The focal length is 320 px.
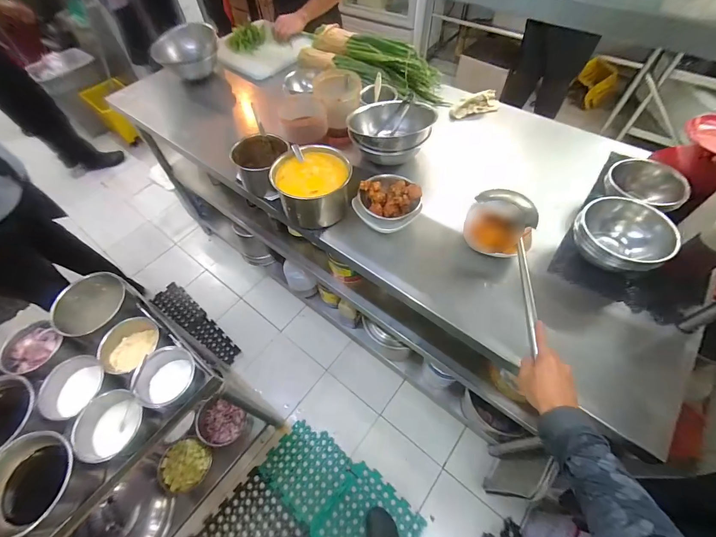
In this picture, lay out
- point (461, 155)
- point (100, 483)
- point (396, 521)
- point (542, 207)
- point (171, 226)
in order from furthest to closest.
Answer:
point (171, 226) > point (396, 521) > point (461, 155) > point (542, 207) > point (100, 483)

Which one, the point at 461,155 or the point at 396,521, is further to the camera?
the point at 396,521

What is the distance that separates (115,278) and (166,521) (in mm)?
880

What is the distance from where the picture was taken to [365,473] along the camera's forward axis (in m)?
1.24

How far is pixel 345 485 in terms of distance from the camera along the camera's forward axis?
1.22 m

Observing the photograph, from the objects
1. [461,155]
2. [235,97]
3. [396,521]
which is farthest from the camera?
[235,97]

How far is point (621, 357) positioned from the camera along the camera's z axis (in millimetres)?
656

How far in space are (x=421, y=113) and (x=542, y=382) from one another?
754 millimetres

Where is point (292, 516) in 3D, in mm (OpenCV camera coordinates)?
(-244, 906, 1170)

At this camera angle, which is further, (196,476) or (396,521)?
(396,521)

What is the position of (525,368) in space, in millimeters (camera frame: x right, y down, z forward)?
(273, 164, 537)

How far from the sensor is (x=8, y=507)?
546 millimetres

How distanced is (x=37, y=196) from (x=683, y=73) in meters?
3.14

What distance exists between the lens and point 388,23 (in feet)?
7.70

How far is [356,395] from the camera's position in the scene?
4.545 feet

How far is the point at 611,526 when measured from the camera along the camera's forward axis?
0.36 m

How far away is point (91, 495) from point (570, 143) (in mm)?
1467

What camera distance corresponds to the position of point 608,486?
382mm

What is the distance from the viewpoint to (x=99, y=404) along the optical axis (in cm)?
60.7

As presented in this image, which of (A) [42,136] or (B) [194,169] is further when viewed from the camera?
(A) [42,136]

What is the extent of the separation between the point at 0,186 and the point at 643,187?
1697mm

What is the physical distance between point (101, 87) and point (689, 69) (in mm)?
3549

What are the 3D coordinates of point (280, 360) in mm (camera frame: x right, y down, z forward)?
(-363, 426, 1482)
